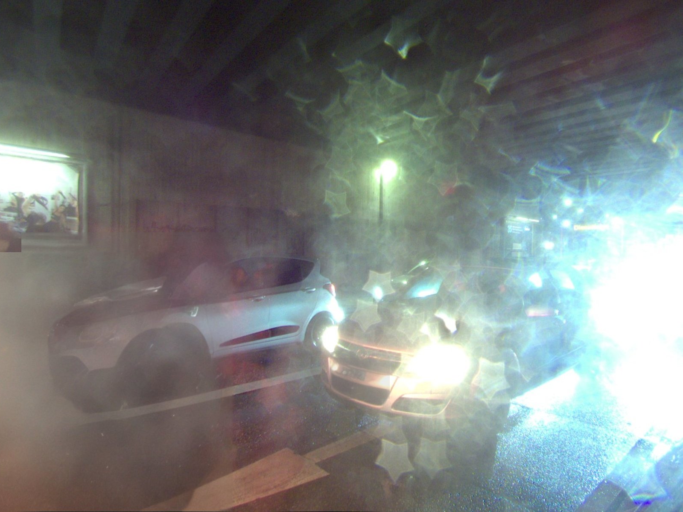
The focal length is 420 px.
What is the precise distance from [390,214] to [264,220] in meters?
6.07

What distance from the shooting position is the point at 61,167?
9170 millimetres

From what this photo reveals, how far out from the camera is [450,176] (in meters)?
22.2

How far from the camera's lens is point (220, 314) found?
5249mm

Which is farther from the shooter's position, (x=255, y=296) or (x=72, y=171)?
(x=72, y=171)

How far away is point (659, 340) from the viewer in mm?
7645

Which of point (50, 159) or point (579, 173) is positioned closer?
point (50, 159)

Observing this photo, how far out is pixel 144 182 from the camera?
413 inches

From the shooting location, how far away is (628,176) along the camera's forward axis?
21512 mm

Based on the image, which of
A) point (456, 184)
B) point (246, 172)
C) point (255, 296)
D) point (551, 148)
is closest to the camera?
point (255, 296)

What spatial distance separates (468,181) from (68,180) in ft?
65.6

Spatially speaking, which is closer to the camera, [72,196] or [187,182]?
[72,196]

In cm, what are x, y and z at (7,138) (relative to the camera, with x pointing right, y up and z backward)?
(-692, 233, -857)

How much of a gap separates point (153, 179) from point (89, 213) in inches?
67.9

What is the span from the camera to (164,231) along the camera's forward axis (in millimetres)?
10875

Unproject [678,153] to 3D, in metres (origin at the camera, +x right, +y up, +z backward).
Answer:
(12.84, 3.77, -16.45)

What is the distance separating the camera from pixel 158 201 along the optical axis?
424 inches

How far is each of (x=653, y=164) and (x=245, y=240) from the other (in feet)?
58.0

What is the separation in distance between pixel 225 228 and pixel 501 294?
8.87m

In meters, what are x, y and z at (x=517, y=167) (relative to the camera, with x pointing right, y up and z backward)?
(8.07, 3.90, -19.64)

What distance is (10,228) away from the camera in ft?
28.2

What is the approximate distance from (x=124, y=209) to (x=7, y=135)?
2664 millimetres

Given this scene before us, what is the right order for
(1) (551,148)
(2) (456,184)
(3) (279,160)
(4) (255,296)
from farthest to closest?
(2) (456,184), (1) (551,148), (3) (279,160), (4) (255,296)
